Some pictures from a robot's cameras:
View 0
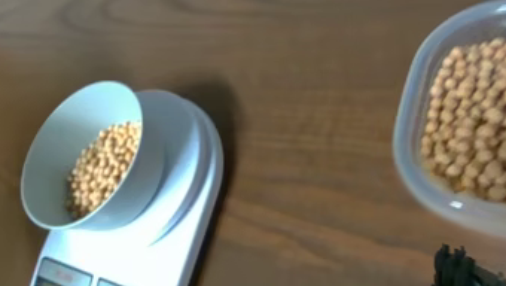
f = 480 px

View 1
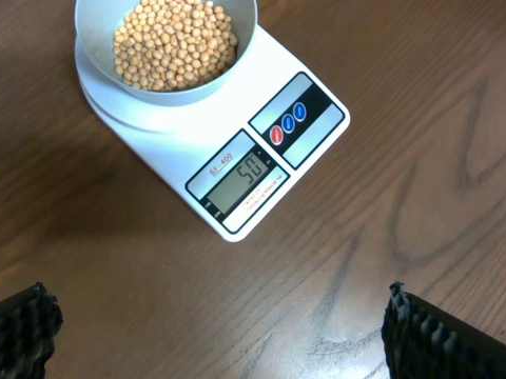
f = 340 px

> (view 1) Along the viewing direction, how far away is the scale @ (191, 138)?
266 millimetres
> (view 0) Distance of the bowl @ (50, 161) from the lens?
375 millimetres
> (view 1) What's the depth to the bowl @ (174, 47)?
247 millimetres
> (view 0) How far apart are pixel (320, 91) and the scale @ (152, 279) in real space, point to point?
185 millimetres
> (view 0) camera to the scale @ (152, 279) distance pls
336 millimetres
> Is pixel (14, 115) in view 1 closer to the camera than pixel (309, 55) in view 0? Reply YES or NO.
YES
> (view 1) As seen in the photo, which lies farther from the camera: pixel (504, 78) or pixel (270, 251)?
Pixel (504, 78)
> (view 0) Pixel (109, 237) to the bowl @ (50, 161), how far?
83 millimetres
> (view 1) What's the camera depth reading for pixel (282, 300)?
274 millimetres
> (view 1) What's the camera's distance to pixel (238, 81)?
277 millimetres
